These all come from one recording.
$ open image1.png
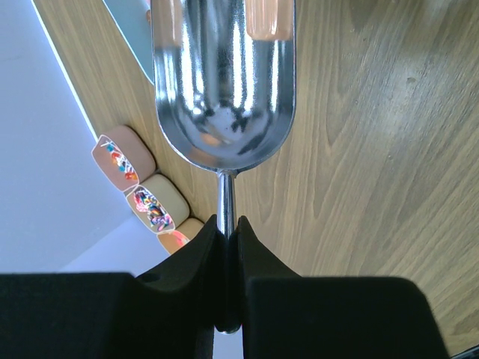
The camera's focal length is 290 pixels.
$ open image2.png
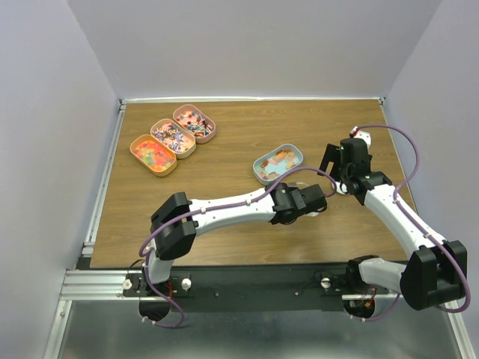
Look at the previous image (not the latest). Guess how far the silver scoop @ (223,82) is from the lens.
113mm
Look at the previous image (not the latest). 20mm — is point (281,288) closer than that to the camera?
no
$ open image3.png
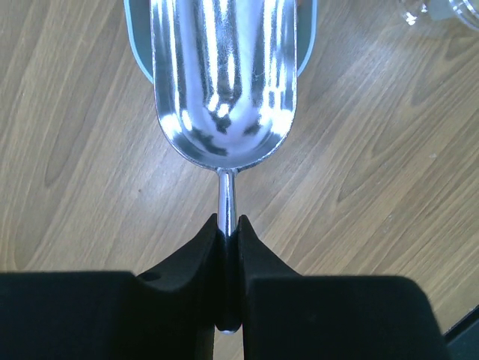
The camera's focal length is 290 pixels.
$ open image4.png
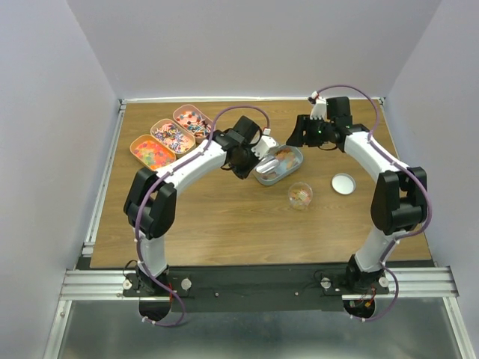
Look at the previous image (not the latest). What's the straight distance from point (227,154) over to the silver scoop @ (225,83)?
28mm
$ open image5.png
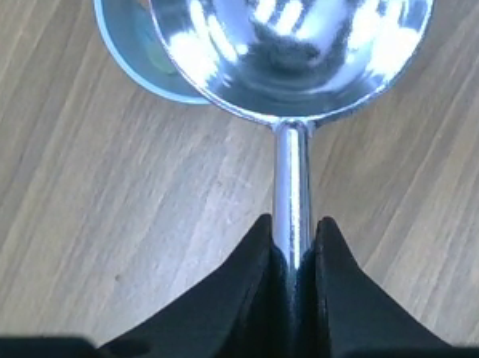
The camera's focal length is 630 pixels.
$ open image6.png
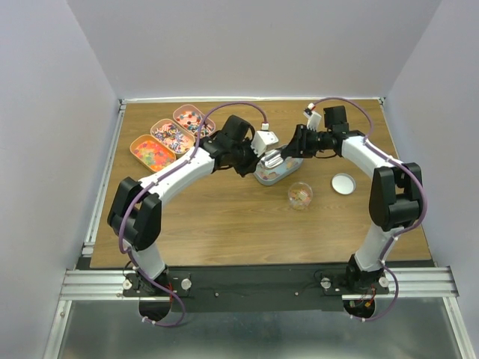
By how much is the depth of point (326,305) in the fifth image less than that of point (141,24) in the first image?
185mm
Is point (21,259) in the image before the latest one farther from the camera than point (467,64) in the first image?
yes
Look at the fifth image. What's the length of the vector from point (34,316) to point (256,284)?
221mm
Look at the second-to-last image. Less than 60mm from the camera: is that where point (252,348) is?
no
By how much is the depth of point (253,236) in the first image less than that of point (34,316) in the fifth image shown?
186mm
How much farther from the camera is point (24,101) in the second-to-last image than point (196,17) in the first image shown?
178mm
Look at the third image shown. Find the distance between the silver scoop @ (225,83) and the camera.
114mm
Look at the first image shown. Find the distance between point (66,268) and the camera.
794mm
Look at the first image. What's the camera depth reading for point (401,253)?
266mm
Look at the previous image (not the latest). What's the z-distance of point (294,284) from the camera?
118mm
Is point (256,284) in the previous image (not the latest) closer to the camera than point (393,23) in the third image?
yes
